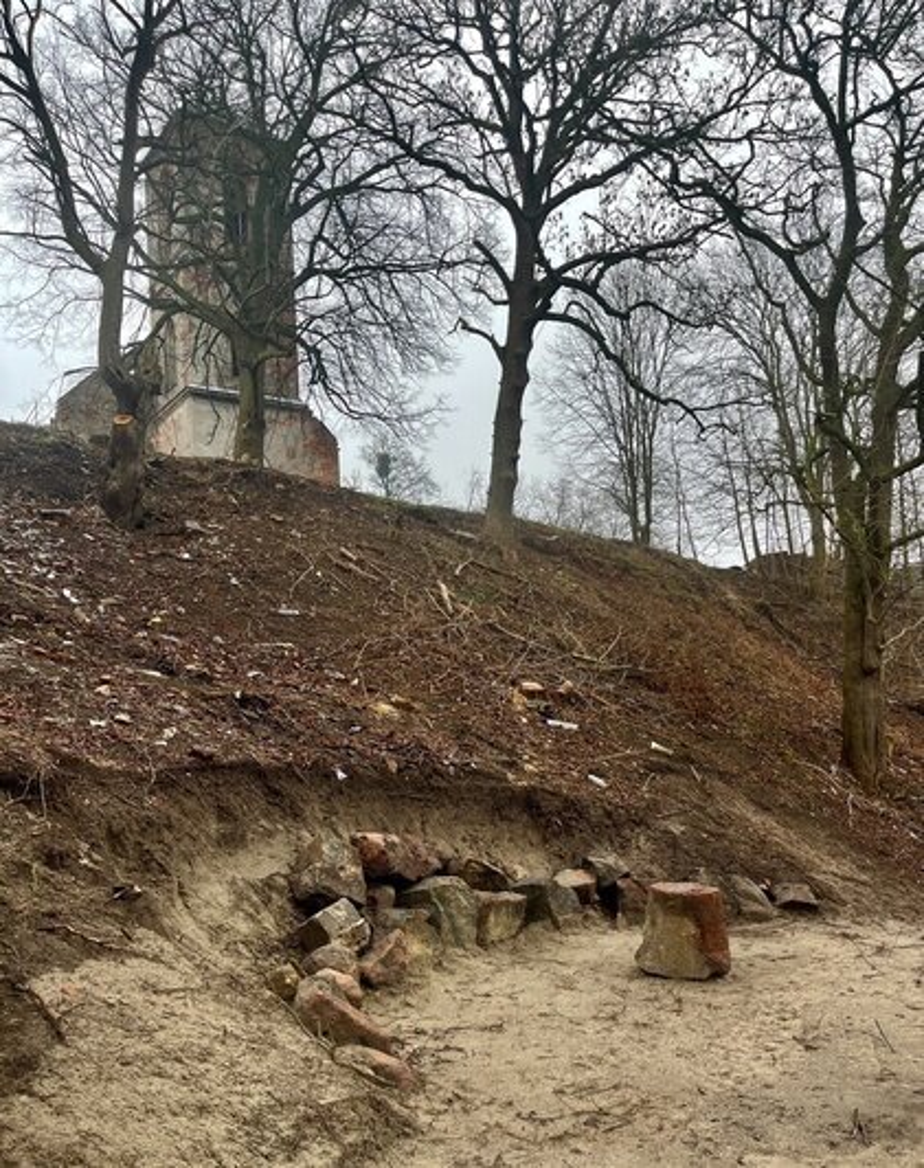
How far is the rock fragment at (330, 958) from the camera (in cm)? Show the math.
Edges: (303, 958), (359, 961)
True size ~ 25.3 cm
Size in the image = sqrt((359 - 303)**2 + (961 - 958)**2) = 56 px
Focal length ~ 1050 px
Distance from the camera = focal length * true size / size in the image = 1050 * 25.3 / 56 = 474.4 cm
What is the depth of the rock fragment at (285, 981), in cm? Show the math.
Edges: (286, 964), (286, 1003)
True size ~ 16.5 cm
Size in the image = 1003 - 964 = 39 px
Distance from the camera = focal length * true size / size in the image = 1050 * 16.5 / 39 = 444.2 cm
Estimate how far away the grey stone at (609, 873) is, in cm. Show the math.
Edges: (583, 867), (628, 868)
True size ~ 29.1 cm
Size in the image = sqrt((628 - 583)**2 + (868 - 867)**2) = 45 px
Distance from the camera = focal length * true size / size in the image = 1050 * 29.1 / 45 = 679.0 cm
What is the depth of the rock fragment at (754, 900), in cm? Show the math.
Edges: (731, 874), (763, 920)
True size ~ 37.9 cm
Size in the image = sqrt((763 - 731)**2 + (920 - 874)**2) = 56 px
Distance from the camera = focal length * true size / size in the image = 1050 * 37.9 / 56 = 710.6 cm
